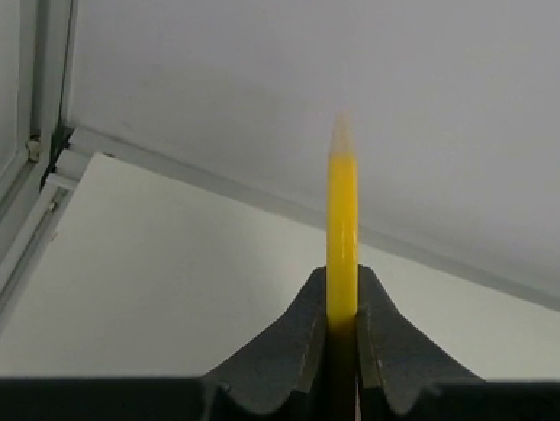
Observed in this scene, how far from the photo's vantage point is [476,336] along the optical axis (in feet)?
1.768

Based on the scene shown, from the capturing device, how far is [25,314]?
42.3cm

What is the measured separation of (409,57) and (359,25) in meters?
0.046

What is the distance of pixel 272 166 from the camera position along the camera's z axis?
1.770 feet

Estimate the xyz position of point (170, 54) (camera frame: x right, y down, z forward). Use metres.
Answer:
(-0.086, -0.124, 0.465)

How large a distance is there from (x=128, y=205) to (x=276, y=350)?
17.13 inches

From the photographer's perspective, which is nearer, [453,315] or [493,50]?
[493,50]

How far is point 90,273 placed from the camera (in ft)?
1.498

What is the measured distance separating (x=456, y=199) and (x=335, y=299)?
447mm

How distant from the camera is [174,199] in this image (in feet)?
1.723

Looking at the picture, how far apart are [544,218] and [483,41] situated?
8.22 inches

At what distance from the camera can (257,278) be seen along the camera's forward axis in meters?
0.502

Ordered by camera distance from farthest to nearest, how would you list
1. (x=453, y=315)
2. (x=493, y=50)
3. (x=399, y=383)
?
(x=453, y=315) → (x=493, y=50) → (x=399, y=383)

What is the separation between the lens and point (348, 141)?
0.479 m

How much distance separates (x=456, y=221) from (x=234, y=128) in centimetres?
23.2

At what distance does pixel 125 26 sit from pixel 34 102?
136mm

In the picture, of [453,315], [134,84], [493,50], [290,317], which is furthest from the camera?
[453,315]

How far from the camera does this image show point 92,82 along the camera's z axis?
0.505 meters

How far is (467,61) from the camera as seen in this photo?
412 mm

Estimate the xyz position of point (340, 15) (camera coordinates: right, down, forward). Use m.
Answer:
(0.044, -0.140, 0.407)

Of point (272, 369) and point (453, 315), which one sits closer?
point (272, 369)

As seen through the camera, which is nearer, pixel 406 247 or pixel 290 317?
pixel 290 317

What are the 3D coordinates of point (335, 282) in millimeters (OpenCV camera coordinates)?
(11, 13, 106)
